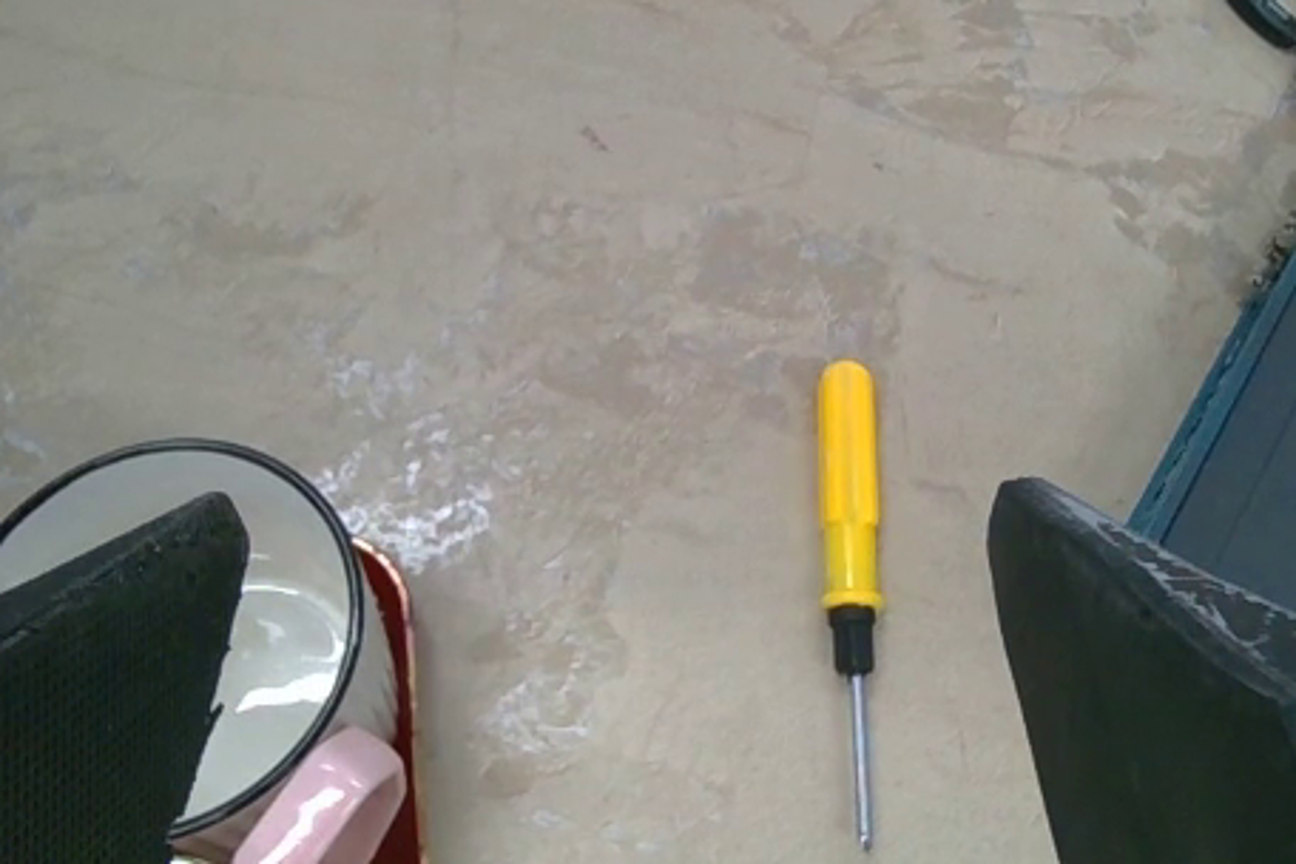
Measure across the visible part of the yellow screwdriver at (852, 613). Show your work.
True size ≈ 13.9 cm
Opposite edges: (847, 362), (857, 828)
Apparent size = √((857 - 847)² + (828 - 362)²) = 466 px
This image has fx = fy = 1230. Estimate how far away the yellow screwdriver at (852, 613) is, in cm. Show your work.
Depth = focal length · true size / apparent size = 1230 · 13.9 / 466 = 36.7 cm
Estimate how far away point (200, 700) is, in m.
0.132
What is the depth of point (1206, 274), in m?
0.439
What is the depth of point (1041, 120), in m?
0.465
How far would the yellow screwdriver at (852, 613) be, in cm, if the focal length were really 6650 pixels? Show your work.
Depth = focal length · true size / apparent size = 6650 · 13.9 / 466 = 198.4 cm
